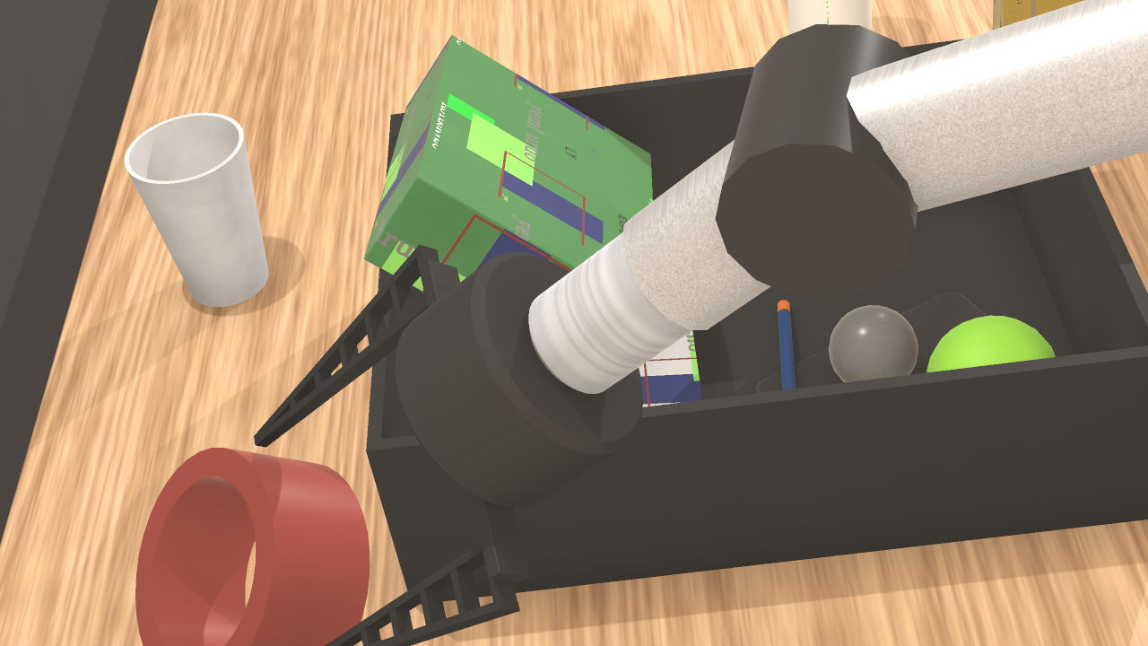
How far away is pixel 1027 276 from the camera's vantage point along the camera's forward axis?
1.06m

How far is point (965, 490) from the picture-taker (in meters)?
0.89

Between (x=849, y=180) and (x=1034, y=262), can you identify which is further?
(x=1034, y=262)

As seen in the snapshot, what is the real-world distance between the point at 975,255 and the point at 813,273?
581mm

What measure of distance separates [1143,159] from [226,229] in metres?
0.61

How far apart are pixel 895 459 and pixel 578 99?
0.33 meters

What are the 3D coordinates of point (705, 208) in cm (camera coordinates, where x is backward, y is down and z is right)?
(-54.1, -3.6, 4.2)

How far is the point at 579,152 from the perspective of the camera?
1.00 metres

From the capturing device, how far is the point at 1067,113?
47.1cm

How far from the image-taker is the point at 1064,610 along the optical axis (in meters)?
0.87

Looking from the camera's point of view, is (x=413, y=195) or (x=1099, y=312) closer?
(x=413, y=195)

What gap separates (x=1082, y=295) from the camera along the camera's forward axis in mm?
966

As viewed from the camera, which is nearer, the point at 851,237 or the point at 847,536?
the point at 851,237

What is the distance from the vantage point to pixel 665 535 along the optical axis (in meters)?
0.90

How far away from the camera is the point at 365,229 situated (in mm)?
1190

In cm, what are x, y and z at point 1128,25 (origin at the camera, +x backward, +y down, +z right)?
(-45.9, -8.0, 15.0)

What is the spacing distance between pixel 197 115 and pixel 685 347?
37.3 centimetres
